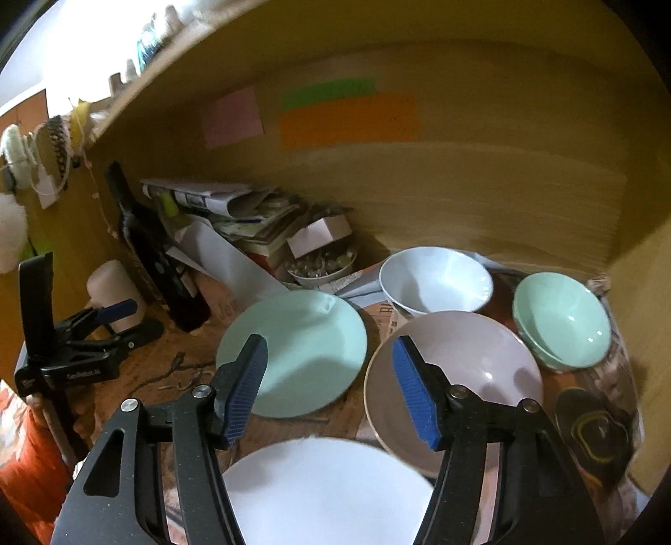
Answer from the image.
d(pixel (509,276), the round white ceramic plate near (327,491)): 363mm
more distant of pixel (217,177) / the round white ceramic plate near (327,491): pixel (217,177)
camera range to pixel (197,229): 341mm
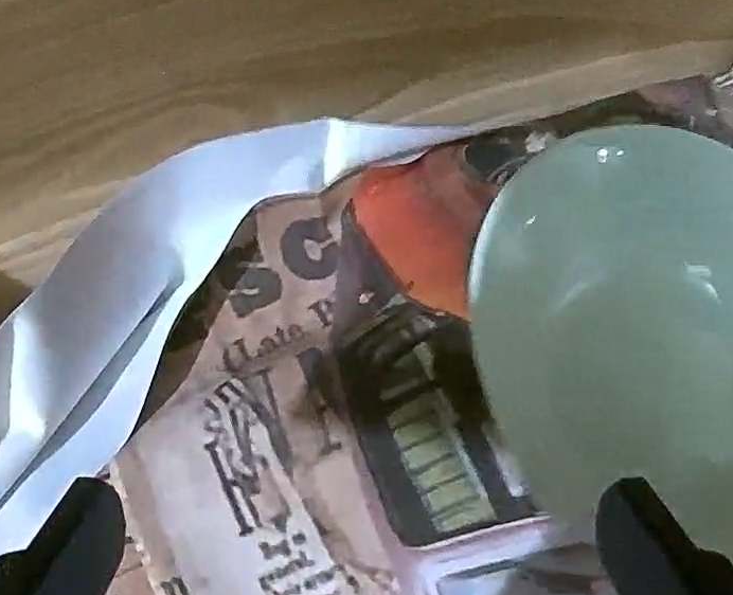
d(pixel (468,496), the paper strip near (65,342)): 131mm
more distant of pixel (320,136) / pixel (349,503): pixel (320,136)
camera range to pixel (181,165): 211mm
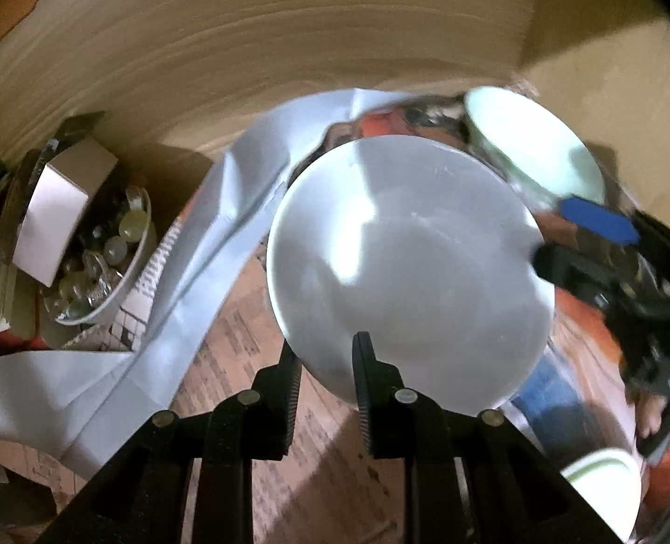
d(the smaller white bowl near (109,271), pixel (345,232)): 133mm
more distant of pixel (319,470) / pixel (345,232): pixel (345,232)
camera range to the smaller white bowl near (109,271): 122mm
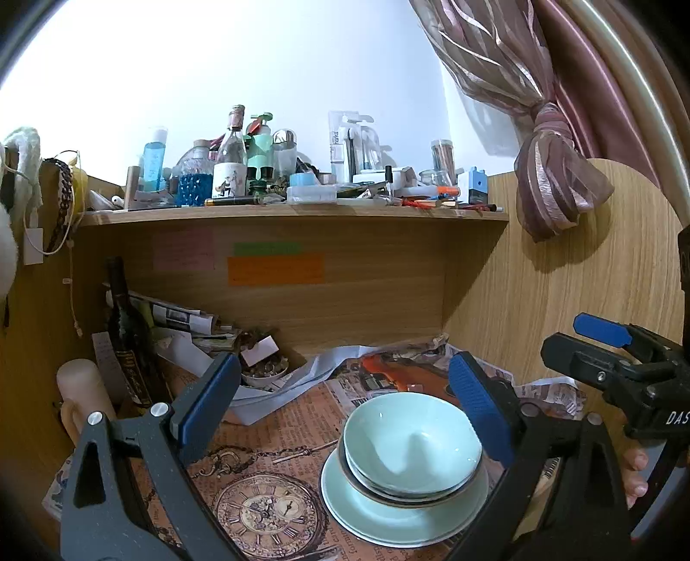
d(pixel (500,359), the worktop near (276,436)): 448mm
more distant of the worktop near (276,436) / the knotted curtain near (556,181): the worktop
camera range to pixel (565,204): 233mm
